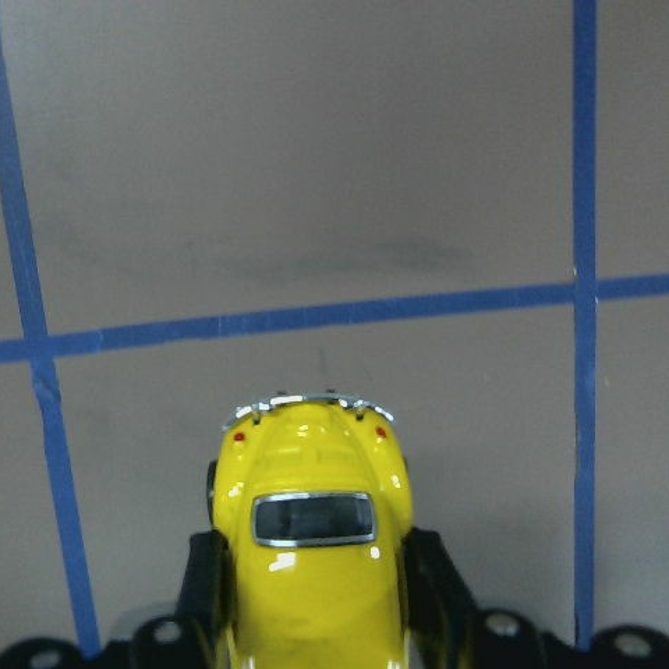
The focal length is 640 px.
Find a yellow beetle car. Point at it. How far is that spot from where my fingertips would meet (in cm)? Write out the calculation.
Where the fingertips would meet: at (315, 572), depth ≈ 16.0 cm
Yellow beetle car: at (308, 481), depth ≈ 14.3 cm
Ahead = object depth - fingertip depth = 14.3 - 16.0 = -1.7 cm
Right of the fingertips ≈ -0.3 cm
Down from the fingertips ≈ -2.6 cm
Total distance = sqrt(ahead^2 + right^2 + down^2) = sqrt((-1.7)^2 + (-0.3)^2 + (-2.6)^2) = 3.1 cm
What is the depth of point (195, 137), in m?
0.263
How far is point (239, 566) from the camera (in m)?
0.141
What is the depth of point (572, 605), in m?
0.317
